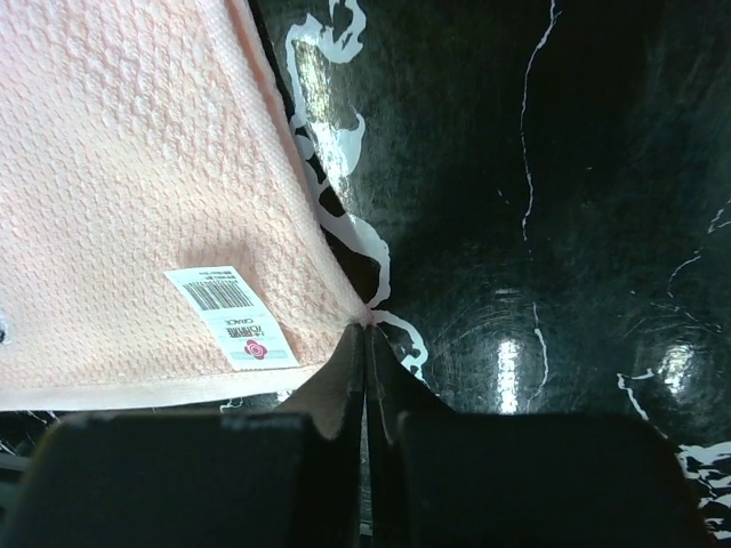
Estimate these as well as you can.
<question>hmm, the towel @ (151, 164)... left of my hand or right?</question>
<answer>Left</answer>
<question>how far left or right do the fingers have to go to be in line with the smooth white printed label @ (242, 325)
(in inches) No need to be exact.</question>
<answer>2 inches to the left</answer>
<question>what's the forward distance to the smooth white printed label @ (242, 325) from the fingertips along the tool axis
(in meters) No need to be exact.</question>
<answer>0.01 meters</answer>
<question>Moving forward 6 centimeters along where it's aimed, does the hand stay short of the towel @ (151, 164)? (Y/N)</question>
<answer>N</answer>
